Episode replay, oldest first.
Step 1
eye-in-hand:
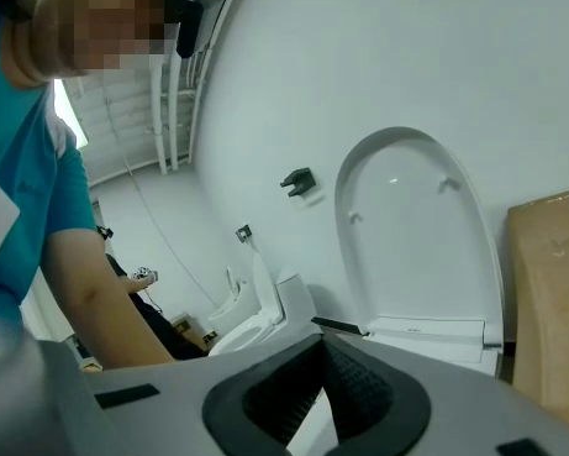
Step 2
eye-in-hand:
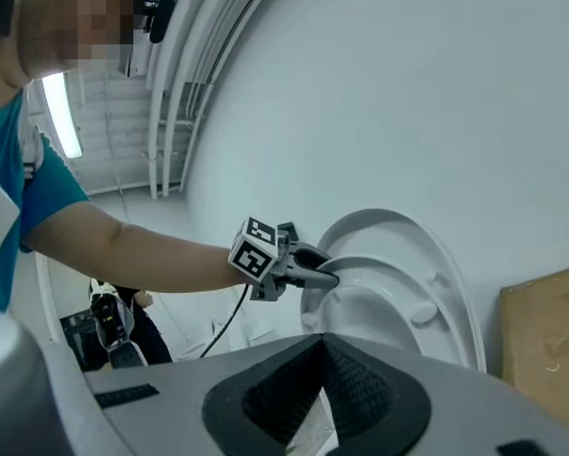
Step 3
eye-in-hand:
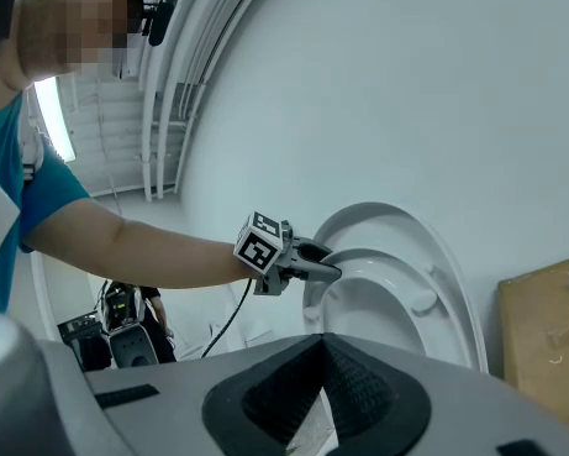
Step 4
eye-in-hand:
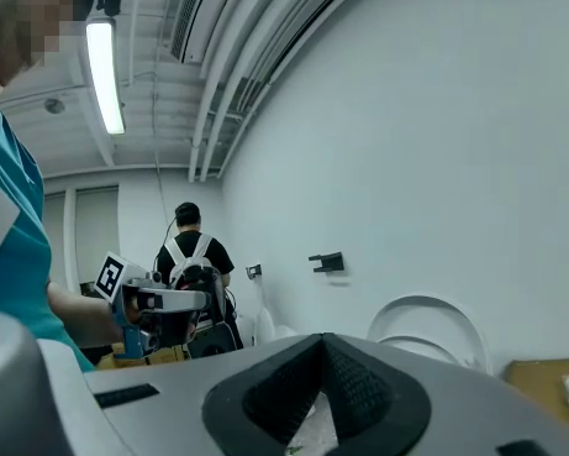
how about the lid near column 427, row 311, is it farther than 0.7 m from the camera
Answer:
no
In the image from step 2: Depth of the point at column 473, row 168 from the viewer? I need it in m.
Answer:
0.310 m
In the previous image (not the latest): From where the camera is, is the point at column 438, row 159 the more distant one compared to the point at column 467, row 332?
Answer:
yes
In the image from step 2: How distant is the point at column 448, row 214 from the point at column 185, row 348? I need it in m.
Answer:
2.940 m
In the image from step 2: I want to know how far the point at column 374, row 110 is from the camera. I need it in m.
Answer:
0.502 m
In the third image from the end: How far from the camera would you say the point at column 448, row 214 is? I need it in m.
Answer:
0.379 m
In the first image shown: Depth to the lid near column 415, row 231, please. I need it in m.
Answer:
0.359 m
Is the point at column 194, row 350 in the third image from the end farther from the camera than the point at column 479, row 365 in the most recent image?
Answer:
yes
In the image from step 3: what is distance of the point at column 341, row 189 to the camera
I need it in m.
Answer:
0.638 m
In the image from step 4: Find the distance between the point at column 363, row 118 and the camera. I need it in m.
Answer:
0.731 m
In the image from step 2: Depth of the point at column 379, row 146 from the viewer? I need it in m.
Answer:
0.514 m
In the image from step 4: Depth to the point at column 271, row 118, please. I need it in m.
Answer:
1.446 m
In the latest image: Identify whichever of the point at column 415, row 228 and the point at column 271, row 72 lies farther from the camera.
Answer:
the point at column 271, row 72
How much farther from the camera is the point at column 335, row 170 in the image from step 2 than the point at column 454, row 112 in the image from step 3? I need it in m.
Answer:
0.356 m
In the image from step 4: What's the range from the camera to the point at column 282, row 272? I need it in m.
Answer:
1.471 m
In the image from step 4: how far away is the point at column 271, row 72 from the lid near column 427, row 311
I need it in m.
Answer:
1.831 m
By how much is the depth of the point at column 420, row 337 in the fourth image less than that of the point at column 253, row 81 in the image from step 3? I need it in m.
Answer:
0.577 m
